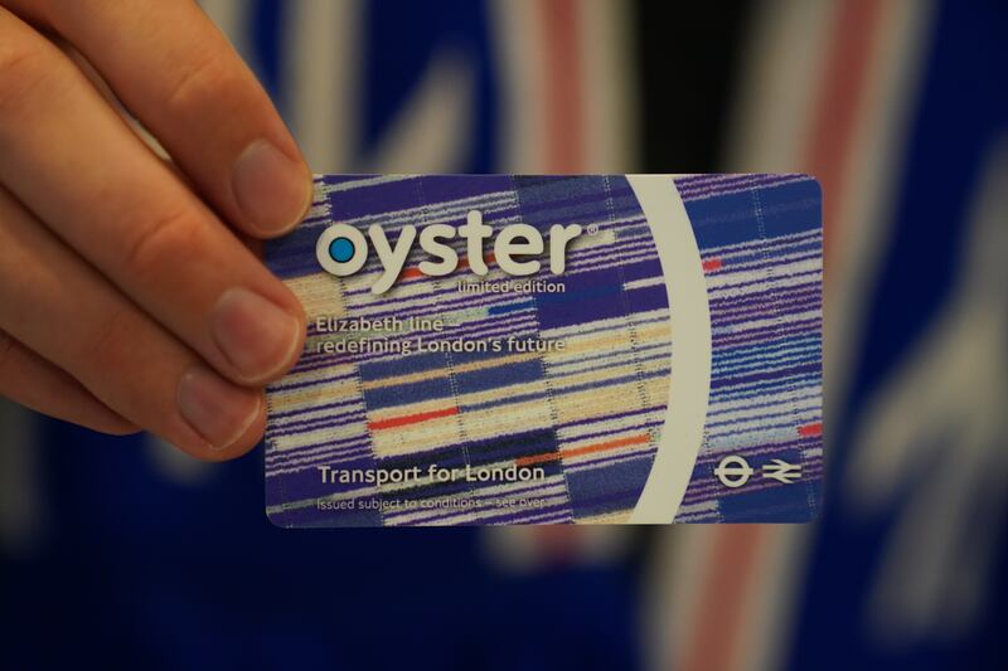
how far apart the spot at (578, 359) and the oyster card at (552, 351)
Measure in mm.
About 4 mm.

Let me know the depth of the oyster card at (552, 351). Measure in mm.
Looks like 191 mm.

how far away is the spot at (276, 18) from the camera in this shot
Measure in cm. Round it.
Roughly 25 cm from the viewpoint.

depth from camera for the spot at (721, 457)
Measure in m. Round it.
Somewhere near 0.19 m.

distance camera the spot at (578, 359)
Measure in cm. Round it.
It's roughly 19 cm from the lens.

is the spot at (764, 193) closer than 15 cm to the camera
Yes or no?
No

